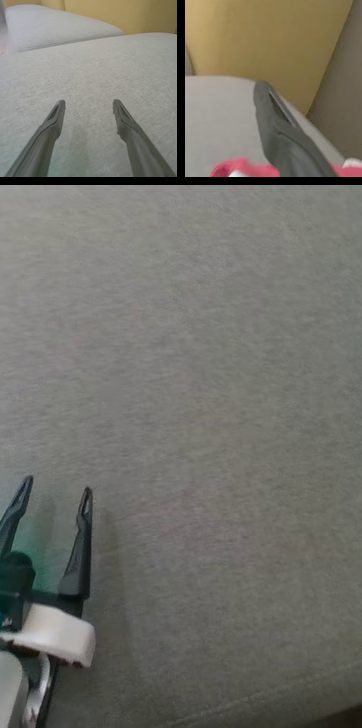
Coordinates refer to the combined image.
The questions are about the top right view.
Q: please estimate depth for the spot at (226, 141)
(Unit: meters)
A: 0.292 meters
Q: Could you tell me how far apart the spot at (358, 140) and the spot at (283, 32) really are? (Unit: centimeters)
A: 29.3 centimeters
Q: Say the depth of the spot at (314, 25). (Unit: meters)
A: 0.558 meters
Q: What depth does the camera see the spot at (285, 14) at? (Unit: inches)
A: 20.1 inches
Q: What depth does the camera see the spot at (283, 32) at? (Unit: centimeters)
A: 53.1 centimeters
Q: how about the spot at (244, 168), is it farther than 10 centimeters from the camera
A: yes
